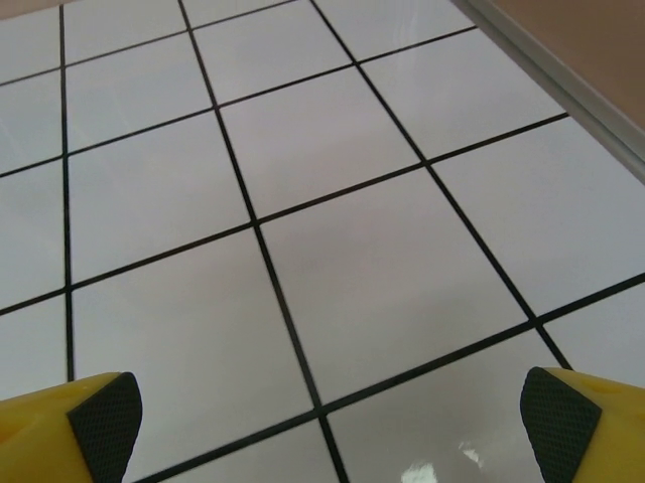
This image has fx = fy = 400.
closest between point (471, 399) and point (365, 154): Point (471, 399)
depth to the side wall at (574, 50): 10 in
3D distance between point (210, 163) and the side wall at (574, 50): 10 in
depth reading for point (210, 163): 9 in
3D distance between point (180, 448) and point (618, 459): 6 in
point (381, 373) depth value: 7 in
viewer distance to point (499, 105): 10 in
